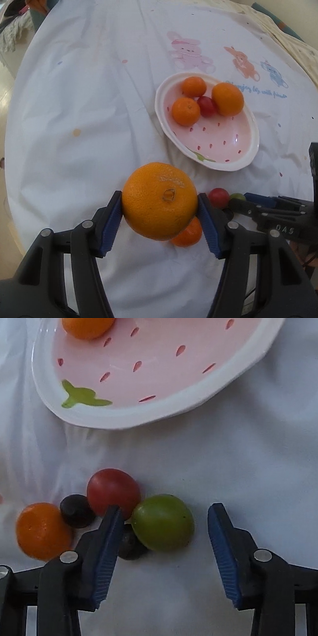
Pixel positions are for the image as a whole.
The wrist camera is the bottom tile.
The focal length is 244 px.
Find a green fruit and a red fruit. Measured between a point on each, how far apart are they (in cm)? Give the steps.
Green fruit: at (162, 523), depth ~ 11.3 cm
Red fruit: at (112, 489), depth ~ 13.1 cm
Offset across the image ~ 3.0 cm
Depth offset = 13.1 - 11.3 = 1.8 cm
Total distance = sqrt(offset across the image**2 + depth offset**2) = sqrt(3.0**2 + 1.8**2) = 3.5 cm
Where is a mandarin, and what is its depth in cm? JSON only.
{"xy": [42, 530], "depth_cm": 14.1}
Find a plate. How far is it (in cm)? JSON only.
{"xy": [81, 416], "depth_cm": 13.5}
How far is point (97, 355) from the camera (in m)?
0.172
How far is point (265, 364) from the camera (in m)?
0.114
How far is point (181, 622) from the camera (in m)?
0.110
